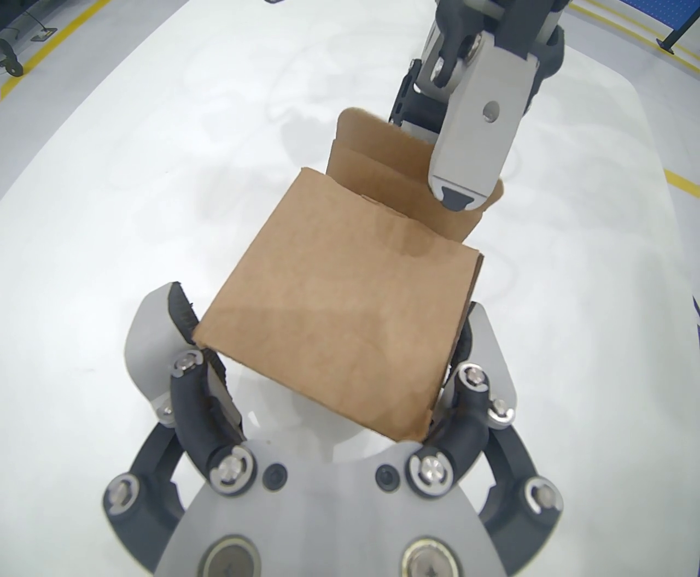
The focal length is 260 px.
Query: Estimate how far from the lens the brown carton located at <339, 305> is.
A. 42.0 cm
B. 9.2 cm
C. 19.6 cm
D. 4.3 cm
Result: B.
Query: How far does the spot at <583, 478> lie from the point of view of this shot?
A. 7.9 cm
B. 15.5 cm
C. 30.3 cm
D. 4.0 cm
Result: B.
Query: Camera-to-spot at <264, 425> range?
A. 26.0 cm
B. 14.7 cm
C. 46.0 cm
Result: B.
Query: Can you tell me whether the spot at <76, 159> or the spot at <371, 414> is closer to the camera?
A. the spot at <371, 414>
B. the spot at <76, 159>
Result: A.
Query: How much farther away does the spot at <600, 273> sit than the spot at <179, 405>?
A. 9.2 cm
B. 13.8 cm
C. 4.1 cm
D. 6.2 cm
Result: B.
Query: How far is the spot at <210, 202> from me, looking through this camera?
A. 11.1 cm
B. 32.1 cm
C. 18.9 cm
D. 6.6 cm
Result: C.
